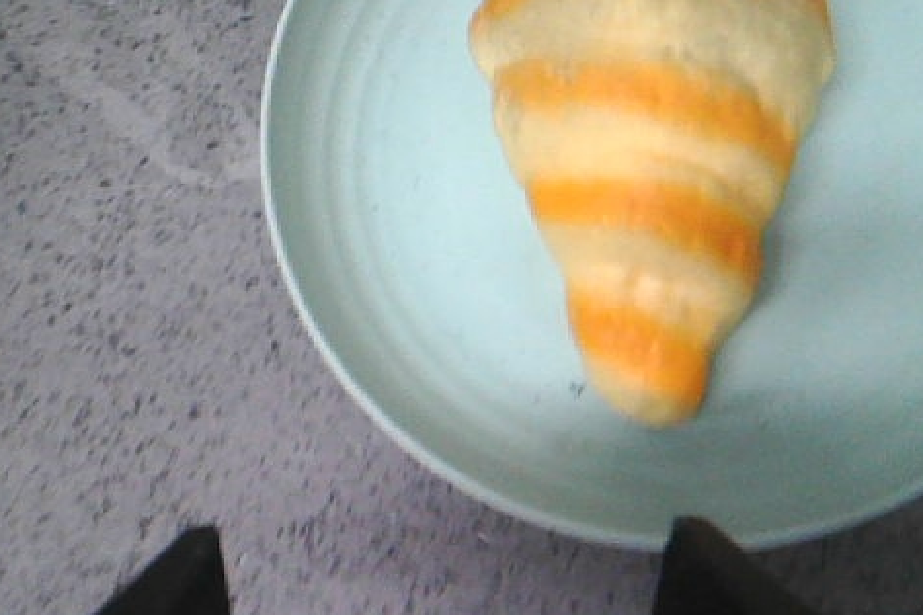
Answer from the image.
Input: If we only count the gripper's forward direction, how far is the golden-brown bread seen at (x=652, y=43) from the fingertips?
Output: 11.9 cm.
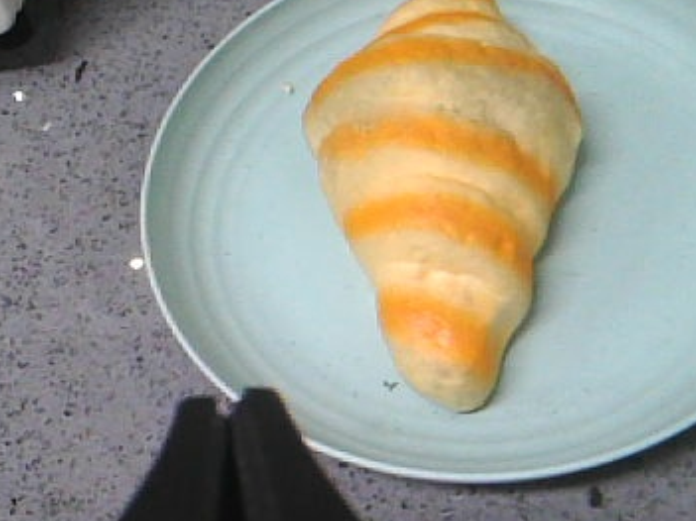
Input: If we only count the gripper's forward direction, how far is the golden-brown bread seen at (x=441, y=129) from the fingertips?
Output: 17.0 cm.
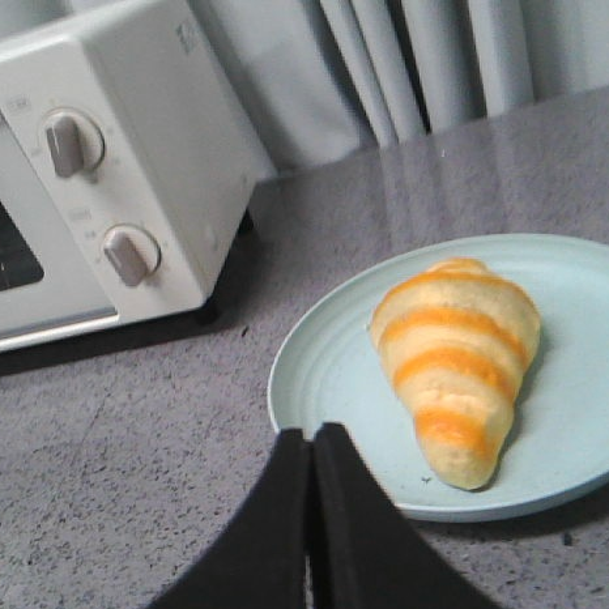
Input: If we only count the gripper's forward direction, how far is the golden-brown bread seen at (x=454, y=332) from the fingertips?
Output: 17.1 cm.
